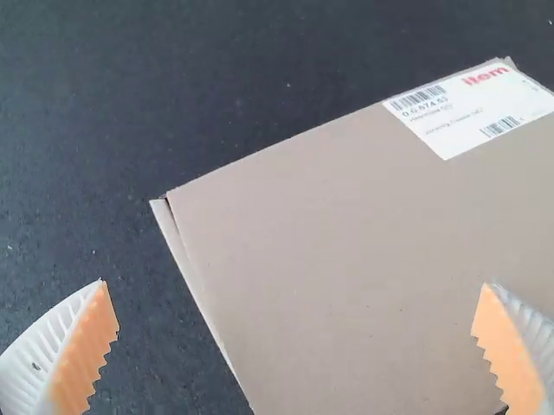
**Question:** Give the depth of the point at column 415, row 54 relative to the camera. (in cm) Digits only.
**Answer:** 29.4

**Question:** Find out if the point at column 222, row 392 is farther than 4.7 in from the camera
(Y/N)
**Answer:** Y.

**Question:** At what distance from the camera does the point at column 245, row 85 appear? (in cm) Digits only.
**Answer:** 28.0

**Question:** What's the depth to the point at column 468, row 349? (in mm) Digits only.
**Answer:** 139

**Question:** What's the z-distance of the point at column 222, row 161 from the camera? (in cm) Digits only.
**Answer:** 27.0

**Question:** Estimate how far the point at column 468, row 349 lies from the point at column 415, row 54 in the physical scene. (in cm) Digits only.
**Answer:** 21.8

